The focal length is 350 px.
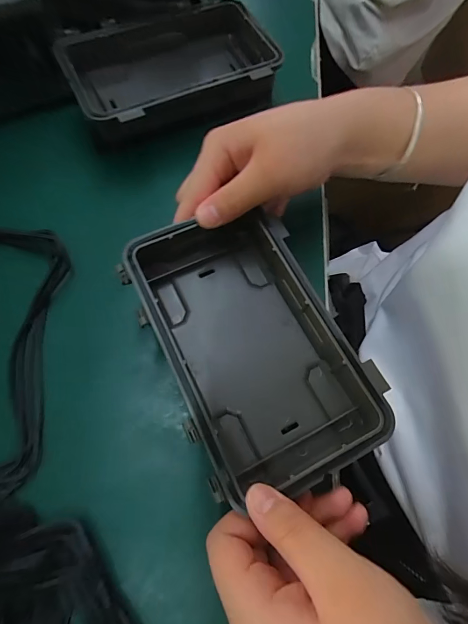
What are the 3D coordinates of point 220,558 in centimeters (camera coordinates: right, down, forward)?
(-0.6, 10.9, 15.6)

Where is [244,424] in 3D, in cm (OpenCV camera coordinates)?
(0.6, 6.8, 21.5)

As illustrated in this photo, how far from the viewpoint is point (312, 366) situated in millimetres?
228

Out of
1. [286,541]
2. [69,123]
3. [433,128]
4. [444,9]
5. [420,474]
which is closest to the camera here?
[286,541]

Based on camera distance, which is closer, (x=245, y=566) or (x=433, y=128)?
(x=245, y=566)

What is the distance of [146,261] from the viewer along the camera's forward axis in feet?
0.807

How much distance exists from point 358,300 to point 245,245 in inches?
5.52

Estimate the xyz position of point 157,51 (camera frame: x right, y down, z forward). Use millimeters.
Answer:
(-69, -237, 321)

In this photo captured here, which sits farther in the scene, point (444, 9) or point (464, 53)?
point (464, 53)

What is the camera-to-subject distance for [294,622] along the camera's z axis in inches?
5.16

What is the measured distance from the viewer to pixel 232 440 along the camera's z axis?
0.209 metres

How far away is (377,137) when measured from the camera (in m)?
0.237

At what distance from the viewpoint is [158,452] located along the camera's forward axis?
0.736 feet

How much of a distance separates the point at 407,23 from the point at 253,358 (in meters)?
0.709

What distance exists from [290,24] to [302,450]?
573 millimetres

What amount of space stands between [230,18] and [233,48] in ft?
0.075

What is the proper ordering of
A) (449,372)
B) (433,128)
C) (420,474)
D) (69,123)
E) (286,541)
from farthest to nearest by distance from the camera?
(69,123), (433,128), (420,474), (449,372), (286,541)

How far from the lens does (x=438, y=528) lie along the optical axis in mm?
211

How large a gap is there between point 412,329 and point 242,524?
6.43 inches

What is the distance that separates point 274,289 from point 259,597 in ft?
0.559

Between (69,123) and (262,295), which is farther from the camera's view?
(69,123)

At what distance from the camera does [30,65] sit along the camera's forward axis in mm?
304

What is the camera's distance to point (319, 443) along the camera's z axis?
0.209 metres
